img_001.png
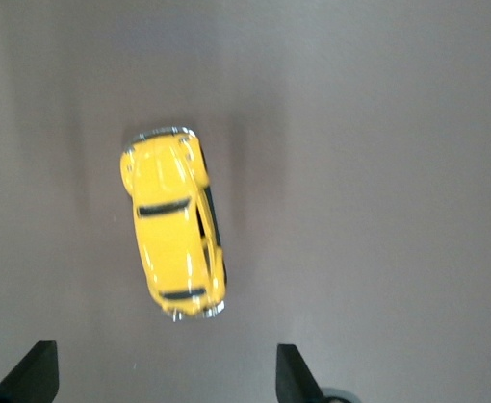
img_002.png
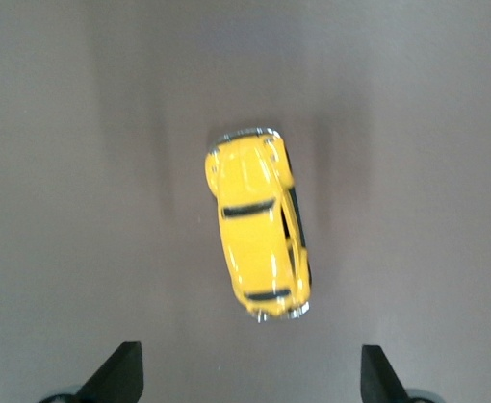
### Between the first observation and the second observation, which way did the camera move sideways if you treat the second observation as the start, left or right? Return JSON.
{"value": "right"}

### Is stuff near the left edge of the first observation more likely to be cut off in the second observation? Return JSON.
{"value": "no"}

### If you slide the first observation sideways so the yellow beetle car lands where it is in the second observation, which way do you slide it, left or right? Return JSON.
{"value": "right"}

